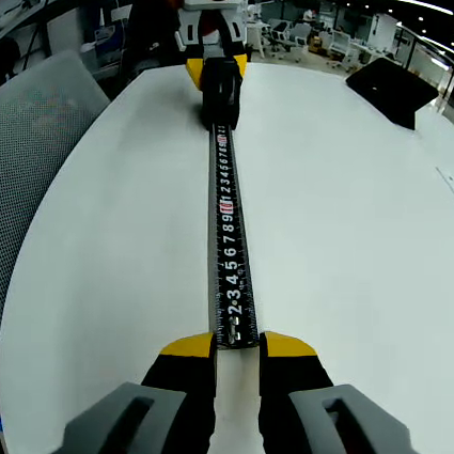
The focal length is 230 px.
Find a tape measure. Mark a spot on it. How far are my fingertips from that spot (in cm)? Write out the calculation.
Where the fingertips would meet: at (245, 324), depth ≈ 12.5 cm
Tape measure: at (234, 304), depth ≈ 13.0 cm
Forward = object depth − fingertip depth = 13.0 − 12.5 = 0.5 cm
Right of the fingertips ≈ -0.7 cm
Down from the fingertips ≈ -1.1 cm
Total distance = √(forward² + right² + down²) = √(0.5² + (-0.7)² + (-1.1)²) = 1.4 cm
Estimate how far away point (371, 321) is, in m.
0.135
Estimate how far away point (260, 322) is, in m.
0.135
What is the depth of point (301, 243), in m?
0.173
